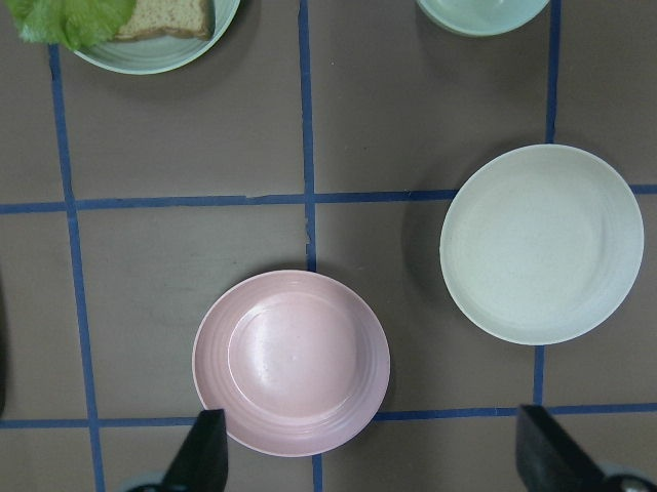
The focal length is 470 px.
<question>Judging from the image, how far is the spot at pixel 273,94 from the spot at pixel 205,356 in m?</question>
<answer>Straight line: 0.279 meters.</answer>
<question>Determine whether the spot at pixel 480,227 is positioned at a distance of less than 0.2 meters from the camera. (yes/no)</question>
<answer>No</answer>
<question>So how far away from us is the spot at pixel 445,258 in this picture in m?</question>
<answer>0.477 meters or so.</answer>
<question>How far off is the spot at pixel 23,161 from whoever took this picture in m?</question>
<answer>Somewhere near 0.481 meters.</answer>
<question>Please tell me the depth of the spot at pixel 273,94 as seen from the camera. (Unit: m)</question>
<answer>The spot at pixel 273,94 sits about 0.470 meters away.</answer>
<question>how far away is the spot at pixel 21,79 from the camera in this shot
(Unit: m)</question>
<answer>0.467 meters.</answer>
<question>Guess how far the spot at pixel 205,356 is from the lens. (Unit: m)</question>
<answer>I'd say 0.502 meters.</answer>
